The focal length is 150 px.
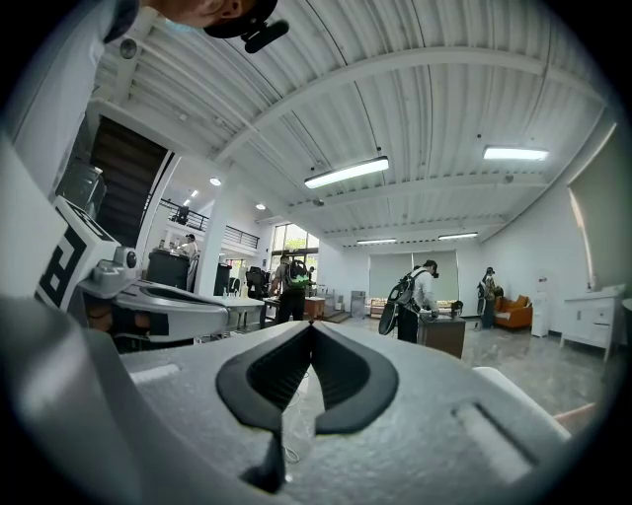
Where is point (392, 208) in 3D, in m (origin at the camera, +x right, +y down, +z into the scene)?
(1.834, -0.960, 3.129)

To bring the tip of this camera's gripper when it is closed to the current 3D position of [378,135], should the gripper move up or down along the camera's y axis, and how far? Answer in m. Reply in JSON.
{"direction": "up", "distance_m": 1.483}

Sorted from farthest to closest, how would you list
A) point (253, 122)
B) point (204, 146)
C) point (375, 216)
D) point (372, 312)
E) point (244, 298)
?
1. point (372, 312)
2. point (375, 216)
3. point (244, 298)
4. point (204, 146)
5. point (253, 122)

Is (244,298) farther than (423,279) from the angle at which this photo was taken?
Yes

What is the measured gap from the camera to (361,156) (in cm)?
187.6

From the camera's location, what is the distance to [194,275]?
2028mm

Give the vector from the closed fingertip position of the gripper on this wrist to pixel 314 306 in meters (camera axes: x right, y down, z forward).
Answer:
(0.056, 1.432, 3.707)

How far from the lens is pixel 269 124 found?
1.477 m

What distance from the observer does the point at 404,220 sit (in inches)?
141.09

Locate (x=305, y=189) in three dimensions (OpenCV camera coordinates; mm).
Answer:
(-137, -1187, 2807)

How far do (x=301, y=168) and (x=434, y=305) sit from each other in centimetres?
270.1

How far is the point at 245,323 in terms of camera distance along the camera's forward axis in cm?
242.0

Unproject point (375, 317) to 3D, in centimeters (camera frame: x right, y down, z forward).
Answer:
(218.4, 231.9, 470.0)

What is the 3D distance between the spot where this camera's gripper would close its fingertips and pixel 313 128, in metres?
2.098

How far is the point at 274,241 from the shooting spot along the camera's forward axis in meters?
5.534

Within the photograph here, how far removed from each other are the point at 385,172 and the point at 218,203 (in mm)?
2624

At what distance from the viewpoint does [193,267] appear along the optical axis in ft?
6.612

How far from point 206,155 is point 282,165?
3.861ft

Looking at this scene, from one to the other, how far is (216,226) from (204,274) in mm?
700

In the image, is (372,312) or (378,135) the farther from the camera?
(372,312)

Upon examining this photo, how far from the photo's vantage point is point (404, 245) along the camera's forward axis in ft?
14.508

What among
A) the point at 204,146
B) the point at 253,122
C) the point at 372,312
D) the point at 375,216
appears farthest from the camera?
the point at 372,312

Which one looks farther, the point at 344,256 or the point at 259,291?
the point at 344,256

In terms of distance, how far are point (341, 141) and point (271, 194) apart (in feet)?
5.870

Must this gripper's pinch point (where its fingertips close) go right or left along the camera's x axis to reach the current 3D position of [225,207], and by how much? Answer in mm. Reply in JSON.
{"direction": "left", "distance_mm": 1321}

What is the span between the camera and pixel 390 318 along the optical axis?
66.11 inches

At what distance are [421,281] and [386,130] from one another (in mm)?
1887
